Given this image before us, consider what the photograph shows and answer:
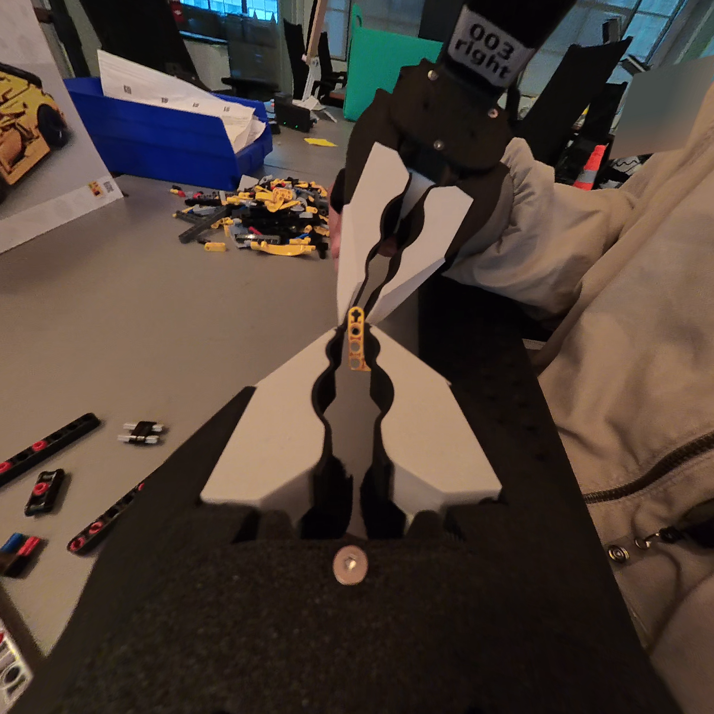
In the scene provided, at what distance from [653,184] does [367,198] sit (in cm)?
27.6

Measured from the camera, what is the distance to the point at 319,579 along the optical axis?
48 mm

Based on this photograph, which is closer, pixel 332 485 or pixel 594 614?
pixel 594 614

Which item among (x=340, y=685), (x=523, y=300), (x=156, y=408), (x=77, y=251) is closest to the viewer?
(x=340, y=685)

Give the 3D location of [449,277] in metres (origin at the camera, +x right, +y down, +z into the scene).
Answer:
(0.102, -0.087, 0.328)

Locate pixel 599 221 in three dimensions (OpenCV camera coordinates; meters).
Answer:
(0.220, -0.123, 0.272)

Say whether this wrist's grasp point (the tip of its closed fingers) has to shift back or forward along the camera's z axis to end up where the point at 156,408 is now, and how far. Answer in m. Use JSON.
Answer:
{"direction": "forward", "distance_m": 0.055}

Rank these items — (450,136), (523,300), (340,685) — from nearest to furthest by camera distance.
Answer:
(340,685) → (450,136) → (523,300)

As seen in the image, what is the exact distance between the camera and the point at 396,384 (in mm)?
97

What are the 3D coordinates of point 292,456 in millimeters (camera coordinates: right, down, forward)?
(-16, 24, 72)

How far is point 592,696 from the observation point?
3.8 cm

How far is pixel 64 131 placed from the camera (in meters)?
0.36

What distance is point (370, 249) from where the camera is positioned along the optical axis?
0.16 meters

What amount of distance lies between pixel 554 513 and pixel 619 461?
0.20m

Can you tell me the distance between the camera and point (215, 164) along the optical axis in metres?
0.47

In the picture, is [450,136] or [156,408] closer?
[450,136]

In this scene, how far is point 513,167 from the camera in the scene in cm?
25.7

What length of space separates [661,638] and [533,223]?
0.28 meters

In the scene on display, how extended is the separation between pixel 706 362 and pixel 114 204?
630 mm

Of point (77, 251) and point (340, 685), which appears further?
point (77, 251)

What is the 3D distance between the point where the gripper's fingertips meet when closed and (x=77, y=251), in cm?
36.4

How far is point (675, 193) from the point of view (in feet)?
0.73

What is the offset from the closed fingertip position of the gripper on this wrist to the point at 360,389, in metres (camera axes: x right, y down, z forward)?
(0.003, 0.041, 0.090)

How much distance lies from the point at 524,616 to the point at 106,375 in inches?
10.84

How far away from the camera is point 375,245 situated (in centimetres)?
15.9

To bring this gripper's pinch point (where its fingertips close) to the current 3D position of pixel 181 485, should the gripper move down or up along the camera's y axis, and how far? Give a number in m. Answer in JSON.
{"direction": "down", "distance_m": 0.043}

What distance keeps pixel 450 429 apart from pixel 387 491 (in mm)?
23
